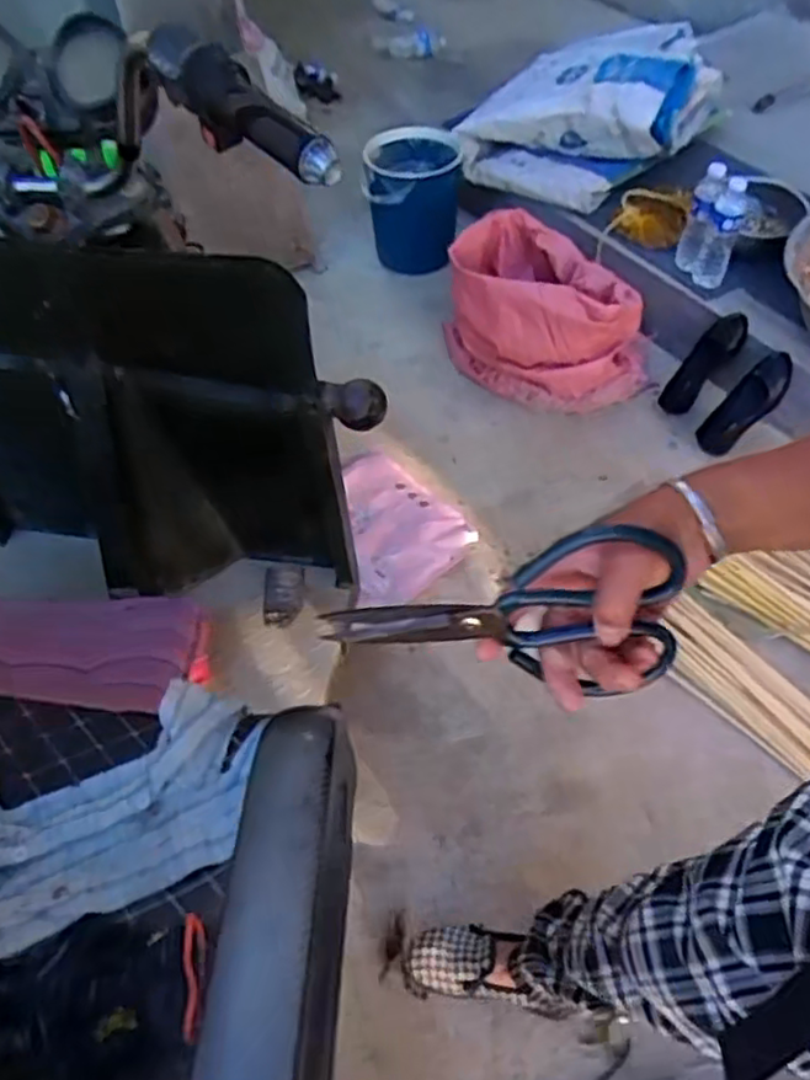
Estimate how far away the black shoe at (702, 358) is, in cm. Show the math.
Opposite edges: (745, 315), (662, 410)
True size across the line of sight ≈ 25.4 cm
Size in pixels = sqrt((745 - 662)^2 + (410 - 315)^2) = 126 px
Focal length ≈ 800 px
Distance = focal length * true size / size in pixels = 800 * 25.4 / 126 = 161.3 cm
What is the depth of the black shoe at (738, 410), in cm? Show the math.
Opposite edges: (790, 358), (704, 452)
True size across the line of sight ≈ 25.4 cm
Size in pixels = sqrt((790 - 704)^2 + (452 - 358)^2) = 127 px
Distance = focal length * true size / size in pixels = 800 * 25.4 / 127 = 160.0 cm
